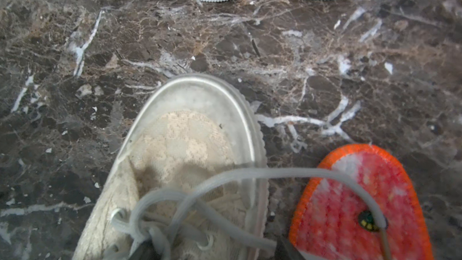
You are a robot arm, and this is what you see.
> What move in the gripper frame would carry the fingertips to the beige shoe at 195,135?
Left by 1.1 cm / up by 3.7 cm / forward by 4.3 cm
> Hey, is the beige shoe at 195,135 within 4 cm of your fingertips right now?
Nope
